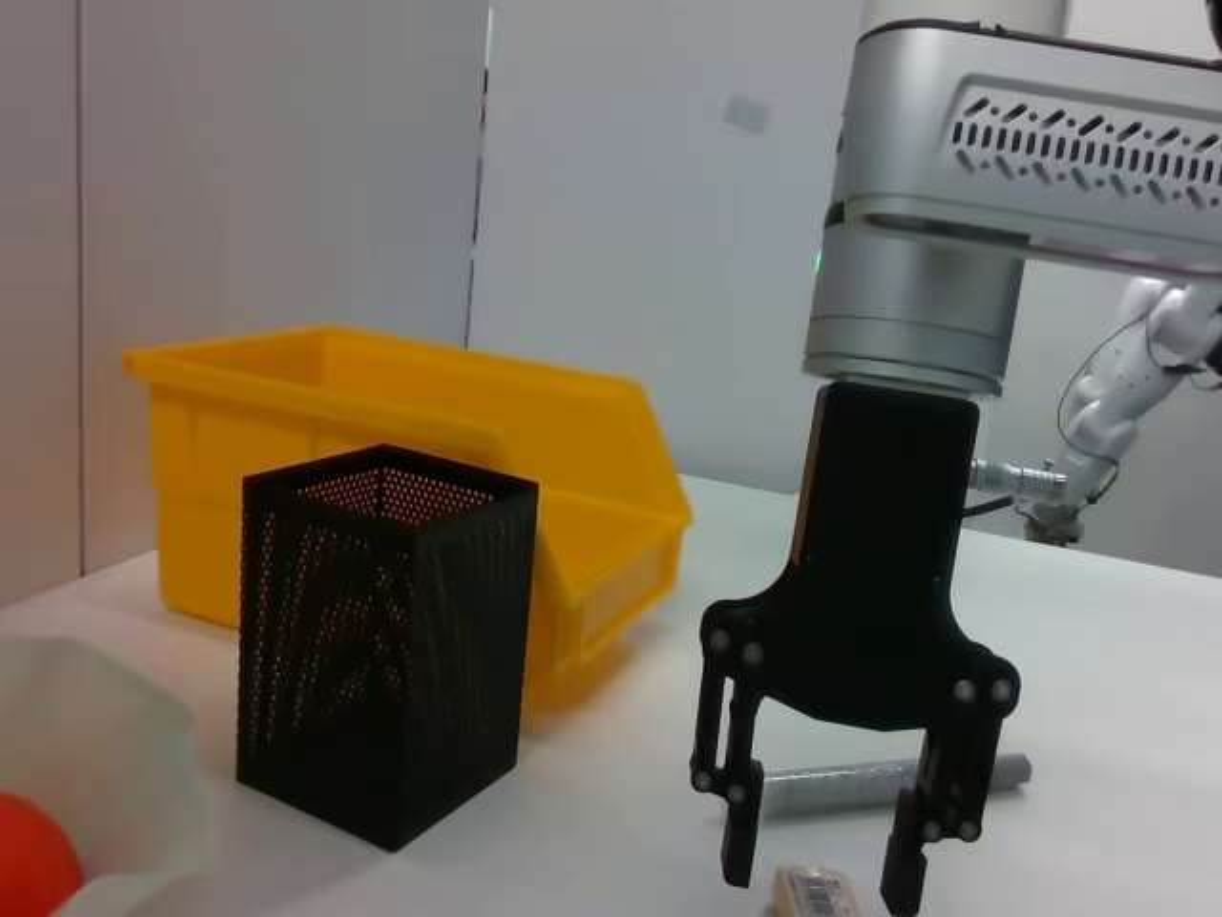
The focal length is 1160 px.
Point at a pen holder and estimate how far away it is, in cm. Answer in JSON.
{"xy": [388, 554], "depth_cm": 35.0}
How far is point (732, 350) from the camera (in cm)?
85.0
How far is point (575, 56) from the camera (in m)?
0.84
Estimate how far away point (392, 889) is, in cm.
35.5
